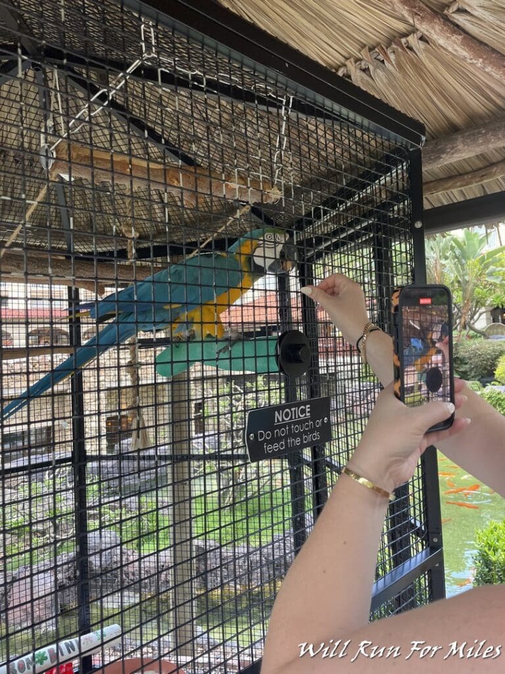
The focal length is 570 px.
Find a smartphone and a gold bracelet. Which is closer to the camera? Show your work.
Smartphone: at (423, 346), depth ≈ 62.8 cm
Gold bracelet: at (368, 484), depth ≈ 50.7 cm
Comparison: 50.7 < 62.8
Closer to the camera: gold bracelet
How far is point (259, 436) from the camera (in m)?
0.786
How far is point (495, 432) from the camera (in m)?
0.685
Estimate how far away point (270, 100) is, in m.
0.901
